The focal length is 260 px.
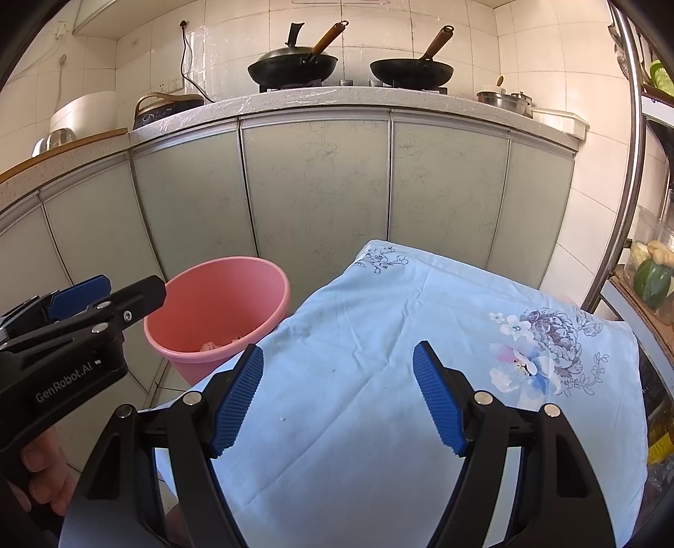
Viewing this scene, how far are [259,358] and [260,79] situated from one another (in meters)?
0.949

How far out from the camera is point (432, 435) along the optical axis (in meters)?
0.185

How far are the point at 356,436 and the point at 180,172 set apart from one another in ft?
2.510

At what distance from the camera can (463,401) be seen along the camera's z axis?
0.073 m

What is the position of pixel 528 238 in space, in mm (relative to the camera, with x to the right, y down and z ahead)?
(735, -151, 796)

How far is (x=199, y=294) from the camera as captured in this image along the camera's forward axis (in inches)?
16.23

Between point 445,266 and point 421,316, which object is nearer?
point 421,316

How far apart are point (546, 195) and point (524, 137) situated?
9.93 inches

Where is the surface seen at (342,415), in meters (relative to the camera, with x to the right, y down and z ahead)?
(0.004, 0.122, 0.208)

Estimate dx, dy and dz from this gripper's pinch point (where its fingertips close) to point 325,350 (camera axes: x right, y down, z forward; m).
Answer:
(-0.014, 0.041, 0.142)

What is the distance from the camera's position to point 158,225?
68.5 centimetres

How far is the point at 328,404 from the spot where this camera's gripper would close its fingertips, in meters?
0.119

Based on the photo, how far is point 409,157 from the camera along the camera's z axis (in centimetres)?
63.6

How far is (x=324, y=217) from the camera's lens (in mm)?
727

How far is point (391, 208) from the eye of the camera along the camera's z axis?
2.362 feet

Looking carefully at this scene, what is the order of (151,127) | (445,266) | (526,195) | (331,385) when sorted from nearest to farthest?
(331,385), (445,266), (151,127), (526,195)

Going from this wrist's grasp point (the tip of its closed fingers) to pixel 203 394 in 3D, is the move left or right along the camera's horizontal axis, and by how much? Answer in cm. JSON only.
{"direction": "left", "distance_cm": 4.8}

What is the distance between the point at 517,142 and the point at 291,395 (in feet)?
2.951

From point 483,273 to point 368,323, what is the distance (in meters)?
0.206

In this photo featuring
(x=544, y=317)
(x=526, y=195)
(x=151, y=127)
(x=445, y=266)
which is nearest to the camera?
(x=544, y=317)

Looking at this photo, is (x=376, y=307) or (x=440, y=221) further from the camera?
(x=440, y=221)

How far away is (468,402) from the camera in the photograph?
0.072 meters

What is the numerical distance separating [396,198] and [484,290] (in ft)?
1.461

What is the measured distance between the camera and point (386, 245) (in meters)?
0.429

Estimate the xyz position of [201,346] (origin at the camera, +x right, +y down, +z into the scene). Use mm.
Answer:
(-252, 126, 422)

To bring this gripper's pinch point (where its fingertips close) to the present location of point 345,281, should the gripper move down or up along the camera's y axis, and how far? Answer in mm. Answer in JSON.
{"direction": "up", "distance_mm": 31}

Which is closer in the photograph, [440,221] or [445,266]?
[445,266]
